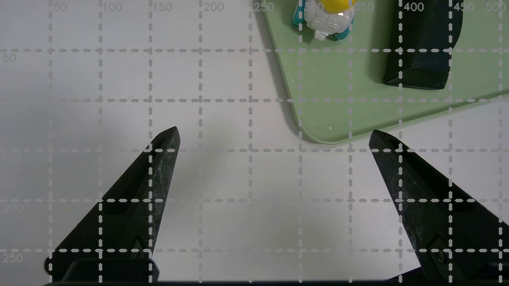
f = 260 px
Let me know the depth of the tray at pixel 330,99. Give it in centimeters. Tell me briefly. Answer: About 25.9 cm from the camera.
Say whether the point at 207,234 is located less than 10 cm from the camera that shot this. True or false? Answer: False
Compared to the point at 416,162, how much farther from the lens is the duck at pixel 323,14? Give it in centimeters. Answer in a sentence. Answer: The duck at pixel 323,14 is 13.6 cm farther back.
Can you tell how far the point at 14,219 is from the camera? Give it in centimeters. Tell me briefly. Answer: 21.2 cm from the camera.
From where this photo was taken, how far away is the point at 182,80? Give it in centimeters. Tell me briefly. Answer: 24.3 cm.
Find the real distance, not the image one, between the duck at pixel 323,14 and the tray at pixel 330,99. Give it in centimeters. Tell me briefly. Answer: Close to 7.9 cm.
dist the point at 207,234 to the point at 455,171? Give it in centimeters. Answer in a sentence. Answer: I get 26.6 cm.
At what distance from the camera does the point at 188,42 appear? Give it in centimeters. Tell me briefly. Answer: About 24.8 cm from the camera.
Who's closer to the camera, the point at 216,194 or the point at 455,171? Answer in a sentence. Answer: The point at 216,194 sits closer.
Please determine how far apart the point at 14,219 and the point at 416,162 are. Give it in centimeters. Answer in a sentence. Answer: It comes to 29.0 cm.
